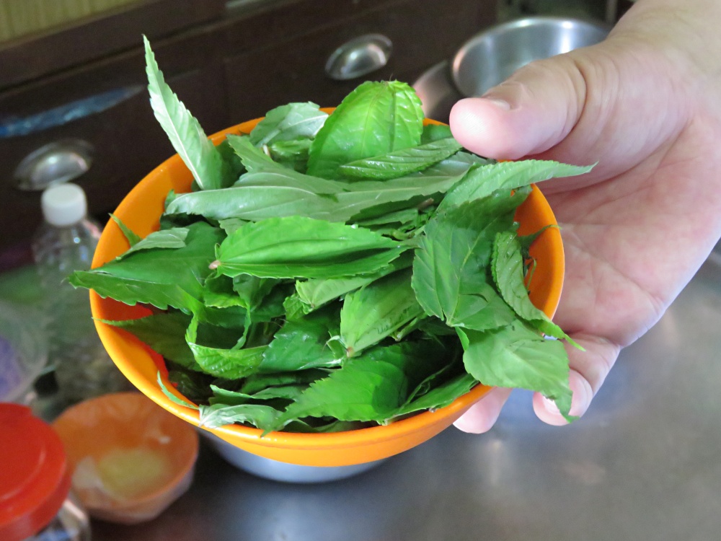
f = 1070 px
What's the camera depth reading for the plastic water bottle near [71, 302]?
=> Around 0.752 m
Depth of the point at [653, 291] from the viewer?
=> Around 0.677 m
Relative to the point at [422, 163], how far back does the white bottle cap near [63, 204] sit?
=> Around 0.148 m
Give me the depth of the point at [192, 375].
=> Around 0.511 m
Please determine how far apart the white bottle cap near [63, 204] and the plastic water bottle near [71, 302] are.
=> Around 0.099 m
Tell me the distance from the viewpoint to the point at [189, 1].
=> Around 0.752 m
